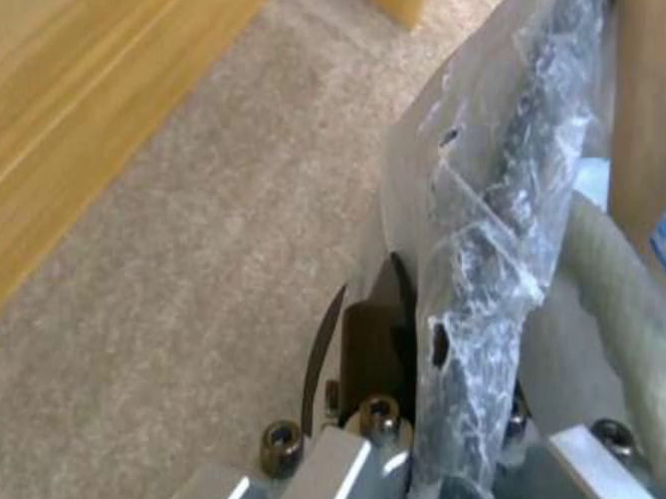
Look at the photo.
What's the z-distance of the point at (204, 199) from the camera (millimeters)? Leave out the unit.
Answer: 486
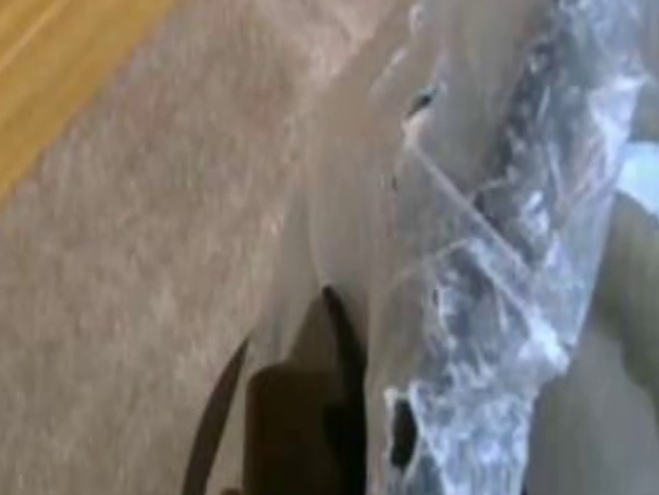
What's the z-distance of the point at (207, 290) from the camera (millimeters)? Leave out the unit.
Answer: 502
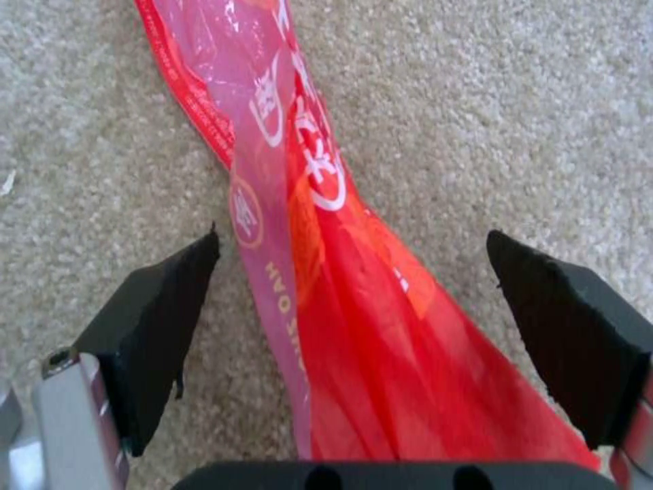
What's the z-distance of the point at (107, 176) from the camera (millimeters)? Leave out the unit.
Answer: 132
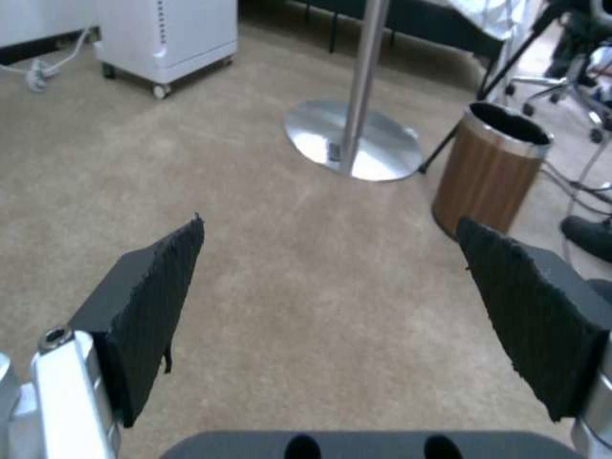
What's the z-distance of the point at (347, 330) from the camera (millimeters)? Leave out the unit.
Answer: 601
